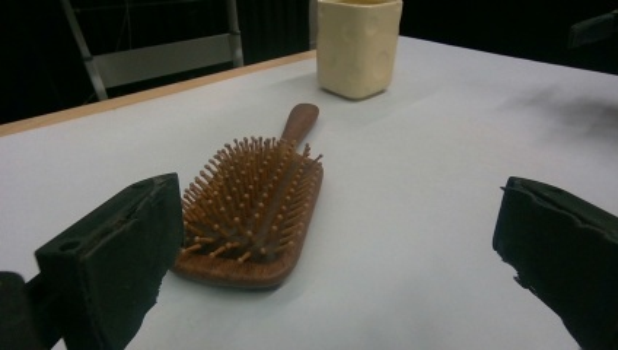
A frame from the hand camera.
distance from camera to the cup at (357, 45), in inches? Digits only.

14.3

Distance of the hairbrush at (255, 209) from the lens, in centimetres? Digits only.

19.3

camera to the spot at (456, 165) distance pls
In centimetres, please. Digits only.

28.5

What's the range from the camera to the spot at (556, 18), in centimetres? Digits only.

58.0

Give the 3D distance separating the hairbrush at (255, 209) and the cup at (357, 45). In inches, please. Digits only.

10.0

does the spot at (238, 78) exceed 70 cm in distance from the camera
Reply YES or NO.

NO.

